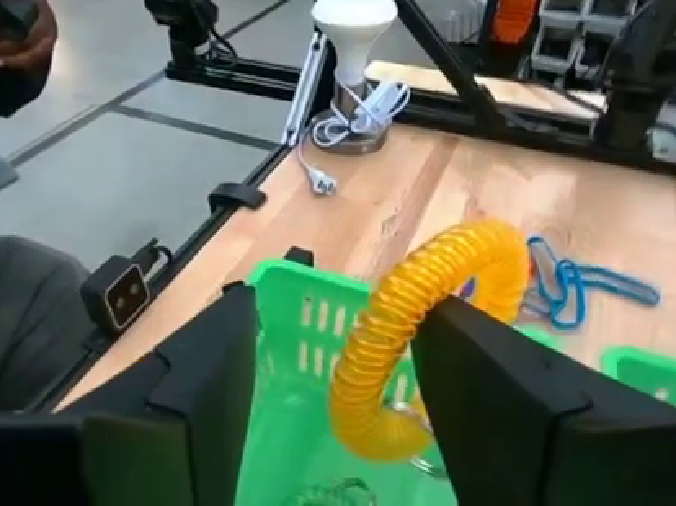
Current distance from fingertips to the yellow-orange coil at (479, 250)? roughly 3.2 cm
